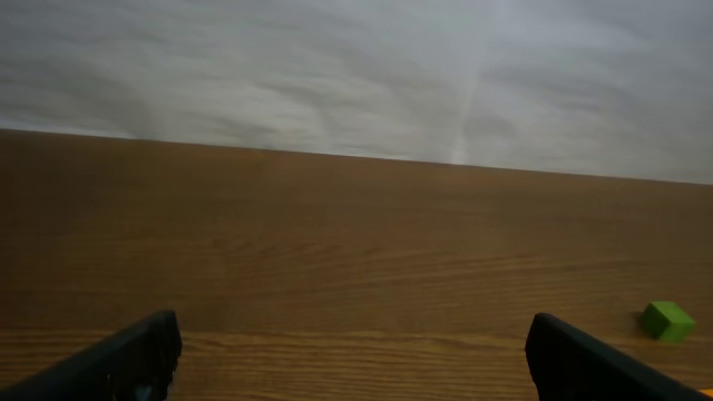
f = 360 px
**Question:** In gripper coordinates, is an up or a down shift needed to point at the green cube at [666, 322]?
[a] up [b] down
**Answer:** b

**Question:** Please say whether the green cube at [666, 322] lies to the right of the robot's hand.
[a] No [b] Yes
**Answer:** b

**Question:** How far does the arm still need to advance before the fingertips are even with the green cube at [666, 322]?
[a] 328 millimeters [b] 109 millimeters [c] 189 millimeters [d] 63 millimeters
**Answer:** c

